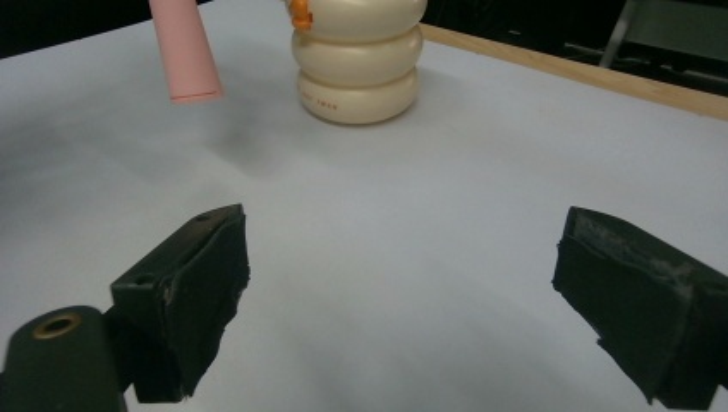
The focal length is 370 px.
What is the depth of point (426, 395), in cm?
15.4
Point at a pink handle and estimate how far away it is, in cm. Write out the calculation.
Position in the image: (191, 71)
Endpoints: (162, 53), (207, 43)
Span in pixels = √((207 − 162)² + (53 − 43)²) = 46 px
True span ≈ 2.5 cm
Distance from the camera = focal length × true span / span in pixels = 370 × 2.5 / 46 = 20.1 cm
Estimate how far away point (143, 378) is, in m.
0.065
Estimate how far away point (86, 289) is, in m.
0.195
